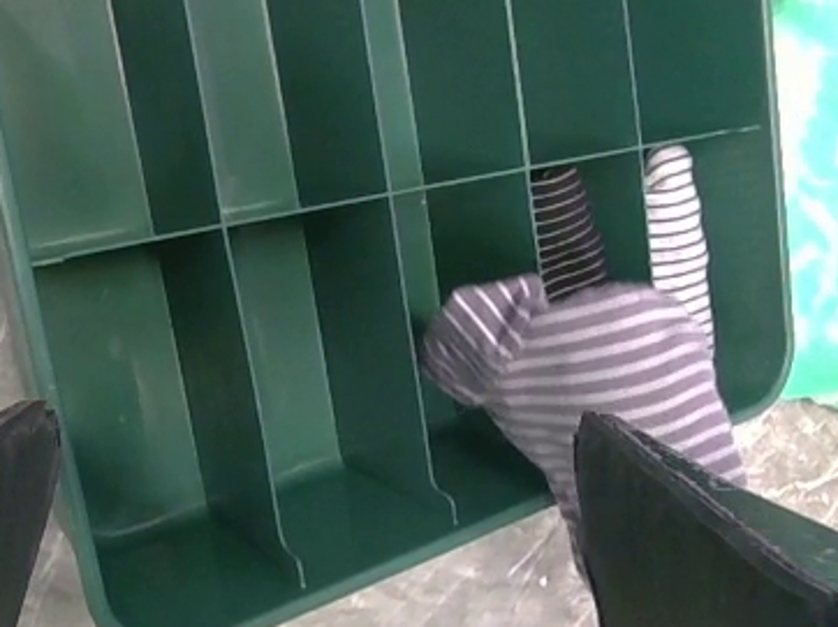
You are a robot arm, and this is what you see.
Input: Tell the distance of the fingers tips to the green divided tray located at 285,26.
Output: 22.4 cm.
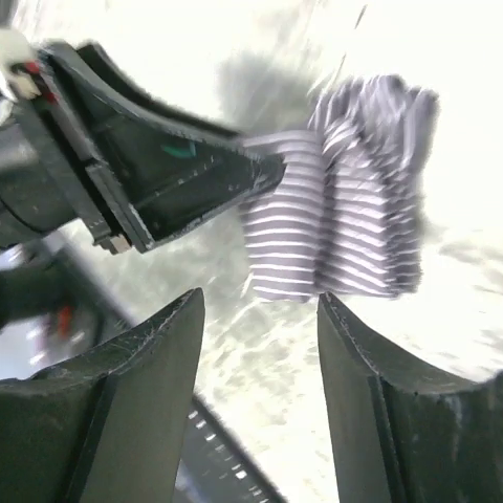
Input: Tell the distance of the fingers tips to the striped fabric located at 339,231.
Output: 9.5 cm.
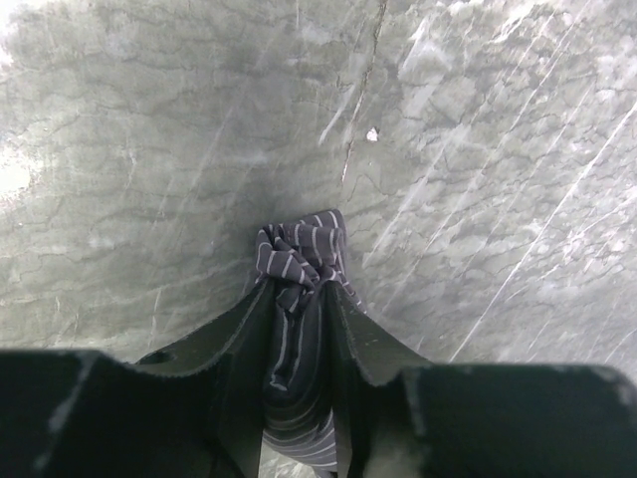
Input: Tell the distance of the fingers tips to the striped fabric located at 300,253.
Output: 1.3 cm.
